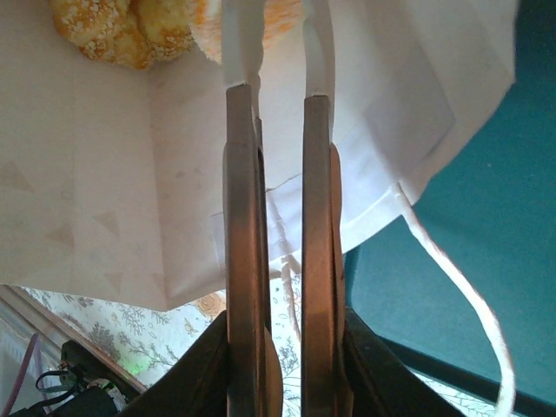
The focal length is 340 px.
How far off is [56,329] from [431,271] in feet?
1.578

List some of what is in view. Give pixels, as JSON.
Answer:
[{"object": "seeded roll", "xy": [113, 30]}, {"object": "white bag", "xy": [95, 174]}]

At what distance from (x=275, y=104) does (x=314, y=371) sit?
0.189 meters

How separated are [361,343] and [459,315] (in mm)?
187

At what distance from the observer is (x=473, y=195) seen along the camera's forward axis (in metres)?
0.203

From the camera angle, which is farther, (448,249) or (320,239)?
(448,249)

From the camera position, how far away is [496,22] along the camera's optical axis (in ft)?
0.581

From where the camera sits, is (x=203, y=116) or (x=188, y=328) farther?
(x=188, y=328)

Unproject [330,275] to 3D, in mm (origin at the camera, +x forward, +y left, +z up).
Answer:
(72, -11, -14)

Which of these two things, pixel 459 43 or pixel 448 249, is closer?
pixel 459 43

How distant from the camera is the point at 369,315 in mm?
246

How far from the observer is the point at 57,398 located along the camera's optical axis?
0.362 m

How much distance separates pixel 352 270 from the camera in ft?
0.803

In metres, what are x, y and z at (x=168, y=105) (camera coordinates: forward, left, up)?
(0.249, 0.082, 0.078)

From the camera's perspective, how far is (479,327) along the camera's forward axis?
0.213 m

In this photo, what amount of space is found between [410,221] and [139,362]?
342 mm

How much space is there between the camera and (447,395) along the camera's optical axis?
9.16 inches

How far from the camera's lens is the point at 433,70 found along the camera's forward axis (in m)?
0.173
